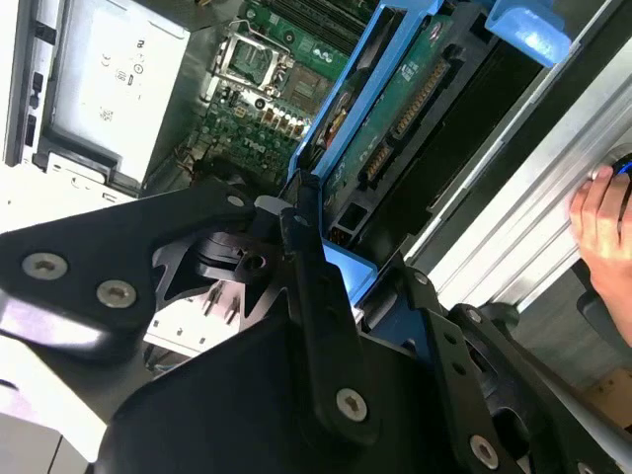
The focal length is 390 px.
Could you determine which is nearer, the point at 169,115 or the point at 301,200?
the point at 301,200

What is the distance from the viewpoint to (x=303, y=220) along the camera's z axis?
4.66 inches

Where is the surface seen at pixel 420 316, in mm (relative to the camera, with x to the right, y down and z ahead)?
(28, 22, 105)

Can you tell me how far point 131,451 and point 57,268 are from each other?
3.4 centimetres

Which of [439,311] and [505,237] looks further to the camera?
[505,237]

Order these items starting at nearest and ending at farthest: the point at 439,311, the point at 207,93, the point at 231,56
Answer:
the point at 439,311 → the point at 231,56 → the point at 207,93

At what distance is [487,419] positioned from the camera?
77 mm

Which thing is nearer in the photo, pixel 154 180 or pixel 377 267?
pixel 377 267

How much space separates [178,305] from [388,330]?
559 millimetres

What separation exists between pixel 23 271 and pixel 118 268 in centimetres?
1.5

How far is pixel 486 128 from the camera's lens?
0.376ft

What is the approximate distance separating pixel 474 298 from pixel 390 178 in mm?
530

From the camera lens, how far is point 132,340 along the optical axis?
0.065 metres

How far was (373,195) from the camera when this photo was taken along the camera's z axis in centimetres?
12.8

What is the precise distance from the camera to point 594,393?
202.0 centimetres

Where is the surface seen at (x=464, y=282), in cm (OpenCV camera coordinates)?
(22.3, 7.1, 57.9)

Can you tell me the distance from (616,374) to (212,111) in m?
2.387

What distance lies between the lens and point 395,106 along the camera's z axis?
12.3 centimetres

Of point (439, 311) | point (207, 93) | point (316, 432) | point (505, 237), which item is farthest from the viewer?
point (505, 237)

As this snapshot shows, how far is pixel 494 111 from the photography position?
0.112 m

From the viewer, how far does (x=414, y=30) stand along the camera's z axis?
0.126 m

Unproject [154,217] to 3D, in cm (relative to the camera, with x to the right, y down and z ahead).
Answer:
(-3.6, -0.4, 8.8)

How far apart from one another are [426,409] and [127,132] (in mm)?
306
